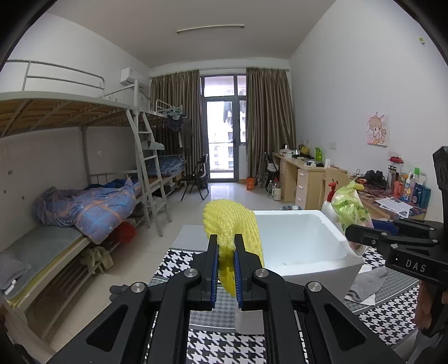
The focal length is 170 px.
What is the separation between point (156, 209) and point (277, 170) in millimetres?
2228

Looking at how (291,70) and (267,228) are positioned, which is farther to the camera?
(291,70)

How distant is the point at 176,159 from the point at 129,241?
87.52 inches

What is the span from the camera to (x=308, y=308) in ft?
0.187

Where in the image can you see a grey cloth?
(366, 285)

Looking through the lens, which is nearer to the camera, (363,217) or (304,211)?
(363,217)

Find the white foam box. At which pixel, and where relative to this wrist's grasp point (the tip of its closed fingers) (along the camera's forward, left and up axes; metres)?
[322,263], offset (0.044, -0.118, -0.049)

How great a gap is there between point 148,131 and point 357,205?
213.9 centimetres

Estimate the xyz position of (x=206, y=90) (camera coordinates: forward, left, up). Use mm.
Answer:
(3540, 457, 2479)

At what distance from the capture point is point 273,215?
31.5 centimetres

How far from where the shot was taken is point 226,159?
13.215 feet

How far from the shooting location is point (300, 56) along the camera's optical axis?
7.841ft

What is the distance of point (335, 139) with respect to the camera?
6.280 feet

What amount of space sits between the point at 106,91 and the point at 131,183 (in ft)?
6.653

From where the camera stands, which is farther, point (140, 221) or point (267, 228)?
point (140, 221)

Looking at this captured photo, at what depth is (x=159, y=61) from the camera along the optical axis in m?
2.969

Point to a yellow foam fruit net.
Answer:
[232,224]

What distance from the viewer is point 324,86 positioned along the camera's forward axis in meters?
1.903

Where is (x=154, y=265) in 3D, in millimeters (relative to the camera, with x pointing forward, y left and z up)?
(1382, 647, -647)

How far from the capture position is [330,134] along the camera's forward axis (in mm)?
2033
